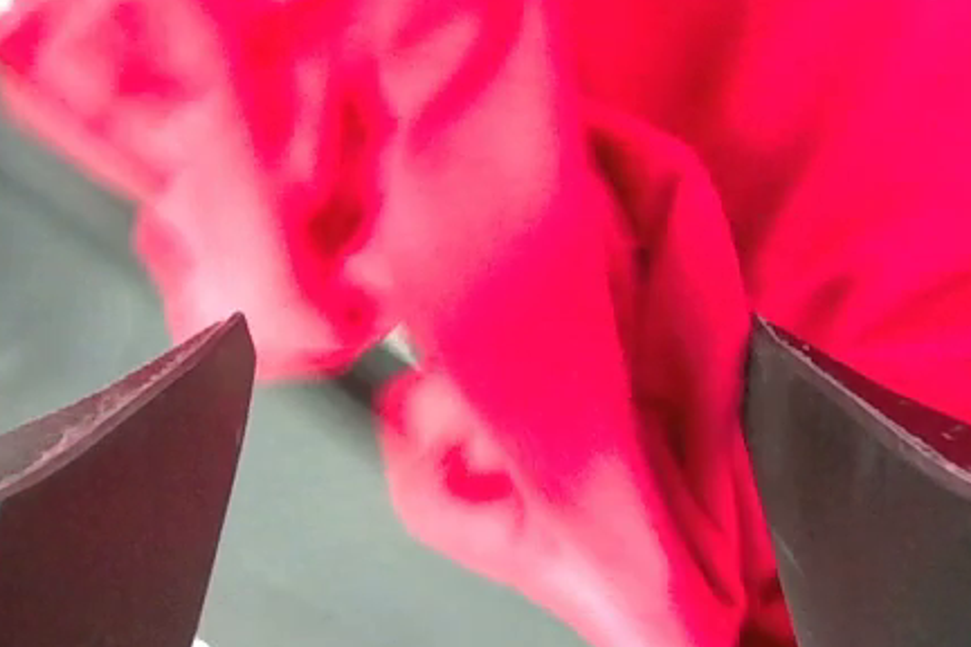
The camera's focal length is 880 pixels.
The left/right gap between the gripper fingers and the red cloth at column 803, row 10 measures 6 centimetres right.
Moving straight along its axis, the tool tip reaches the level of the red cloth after 6 centimetres.
